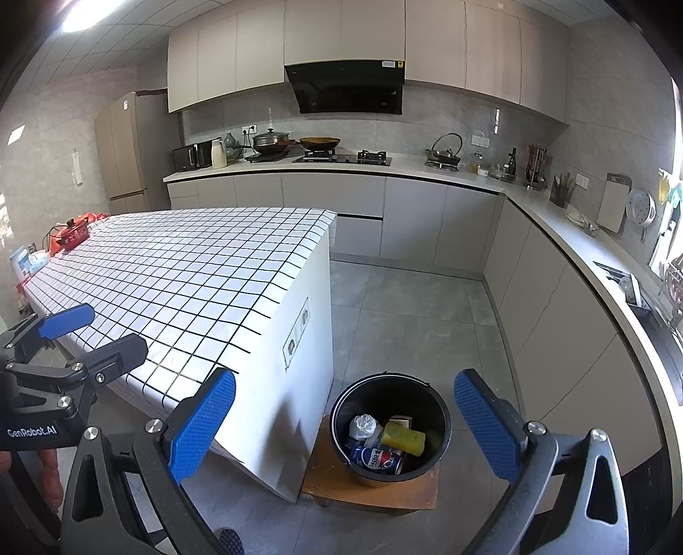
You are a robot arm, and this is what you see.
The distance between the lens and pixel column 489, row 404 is 0.081m.
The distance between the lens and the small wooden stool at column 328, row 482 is 0.533m.
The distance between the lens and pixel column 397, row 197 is 1.699m.
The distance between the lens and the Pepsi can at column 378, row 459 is 0.459m.
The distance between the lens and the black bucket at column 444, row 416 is 0.451m.
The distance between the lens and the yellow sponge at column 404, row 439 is 0.497m.
